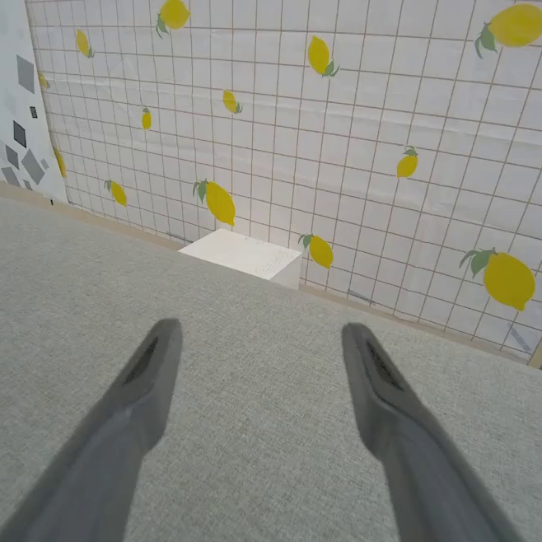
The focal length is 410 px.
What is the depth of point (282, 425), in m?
0.197
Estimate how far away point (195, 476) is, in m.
0.171
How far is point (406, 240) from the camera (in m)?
0.735
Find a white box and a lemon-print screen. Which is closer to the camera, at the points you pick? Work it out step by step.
White box: at (242, 254), depth ≈ 85.0 cm
Lemon-print screen: at (380, 123), depth ≈ 67.1 cm
Comparison: 67.1 < 85.0
Closer: lemon-print screen
